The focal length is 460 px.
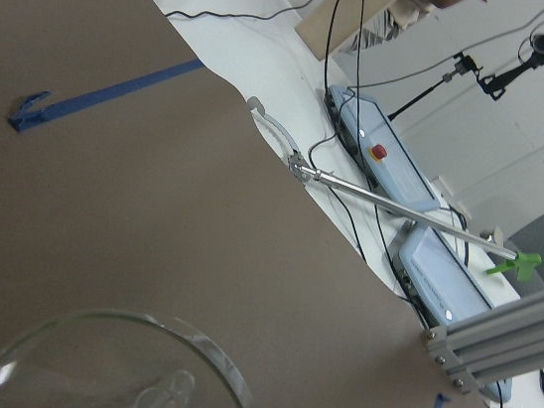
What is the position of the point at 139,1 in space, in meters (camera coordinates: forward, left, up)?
(0.433, 0.125, 0.191)

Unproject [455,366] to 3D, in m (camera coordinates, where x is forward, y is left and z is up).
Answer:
(0.464, -0.184, -0.163)

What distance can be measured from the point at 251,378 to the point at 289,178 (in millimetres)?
215

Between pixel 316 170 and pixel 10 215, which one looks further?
pixel 316 170

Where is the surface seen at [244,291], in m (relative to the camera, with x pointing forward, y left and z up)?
(0.332, 0.020, -0.063)

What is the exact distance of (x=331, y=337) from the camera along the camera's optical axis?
37.6 centimetres

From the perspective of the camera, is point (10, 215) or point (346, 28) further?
point (346, 28)

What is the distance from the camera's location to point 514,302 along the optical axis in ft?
1.425

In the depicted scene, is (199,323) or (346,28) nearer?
(199,323)

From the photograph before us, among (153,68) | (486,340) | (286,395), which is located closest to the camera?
(286,395)

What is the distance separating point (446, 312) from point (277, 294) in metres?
0.475

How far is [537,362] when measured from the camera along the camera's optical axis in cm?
42.3

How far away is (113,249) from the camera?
0.895 feet

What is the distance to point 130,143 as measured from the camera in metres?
0.328

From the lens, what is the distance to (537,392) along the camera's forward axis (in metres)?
0.892

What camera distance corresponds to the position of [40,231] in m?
0.246

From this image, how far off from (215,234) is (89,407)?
5.94 inches

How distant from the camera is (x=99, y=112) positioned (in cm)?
32.3

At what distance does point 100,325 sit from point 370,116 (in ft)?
2.703

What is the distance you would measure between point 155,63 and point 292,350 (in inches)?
10.46

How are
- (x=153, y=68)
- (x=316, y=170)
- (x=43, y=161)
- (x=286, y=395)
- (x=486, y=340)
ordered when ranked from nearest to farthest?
(x=43, y=161)
(x=286, y=395)
(x=153, y=68)
(x=486, y=340)
(x=316, y=170)

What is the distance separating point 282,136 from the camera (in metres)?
0.724

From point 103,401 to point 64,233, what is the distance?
9.2 centimetres
